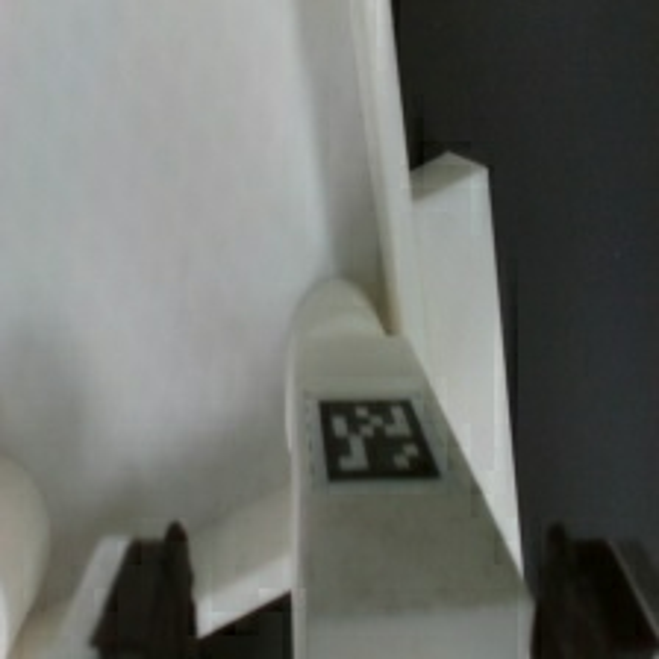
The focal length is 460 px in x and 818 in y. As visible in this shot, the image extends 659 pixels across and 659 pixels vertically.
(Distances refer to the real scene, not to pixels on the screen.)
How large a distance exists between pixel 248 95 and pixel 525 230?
0.095 metres

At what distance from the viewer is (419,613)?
6.3 cm

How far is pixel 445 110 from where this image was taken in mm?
149

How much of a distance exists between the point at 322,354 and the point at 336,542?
1.78 inches

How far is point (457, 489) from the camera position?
0.263 ft

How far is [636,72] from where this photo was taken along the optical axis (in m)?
0.154

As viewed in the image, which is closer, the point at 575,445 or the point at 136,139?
the point at 136,139

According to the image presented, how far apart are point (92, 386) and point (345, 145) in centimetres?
9.0

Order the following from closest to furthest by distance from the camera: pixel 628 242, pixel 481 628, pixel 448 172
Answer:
pixel 481 628 → pixel 448 172 → pixel 628 242

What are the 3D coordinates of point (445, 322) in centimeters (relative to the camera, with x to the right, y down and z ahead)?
(3.1, 0.0, 13.0)

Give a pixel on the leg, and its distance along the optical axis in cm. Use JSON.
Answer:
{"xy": [375, 442], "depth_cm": 8.9}

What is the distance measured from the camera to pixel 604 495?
7.05 inches

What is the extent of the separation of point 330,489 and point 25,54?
0.379 feet

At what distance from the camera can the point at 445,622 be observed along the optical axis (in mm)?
64

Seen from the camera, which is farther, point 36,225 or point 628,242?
point 628,242

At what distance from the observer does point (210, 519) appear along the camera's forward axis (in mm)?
160

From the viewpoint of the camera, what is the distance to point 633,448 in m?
0.177

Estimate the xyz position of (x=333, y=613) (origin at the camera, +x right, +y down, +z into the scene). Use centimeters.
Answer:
(0.0, 2.2, 6.3)
